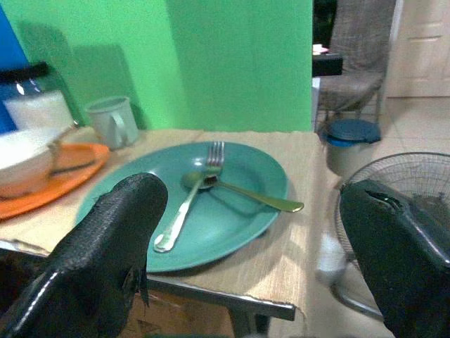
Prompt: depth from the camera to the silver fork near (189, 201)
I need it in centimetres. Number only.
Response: 33.9

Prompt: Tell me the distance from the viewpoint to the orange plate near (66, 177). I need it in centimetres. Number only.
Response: 45.4

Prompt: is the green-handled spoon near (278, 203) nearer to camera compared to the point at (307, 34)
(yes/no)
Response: Yes.

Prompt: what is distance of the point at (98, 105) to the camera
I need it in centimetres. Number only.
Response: 55.3

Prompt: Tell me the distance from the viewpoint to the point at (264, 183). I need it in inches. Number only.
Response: 13.3

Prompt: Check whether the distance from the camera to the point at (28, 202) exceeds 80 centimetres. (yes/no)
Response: No.

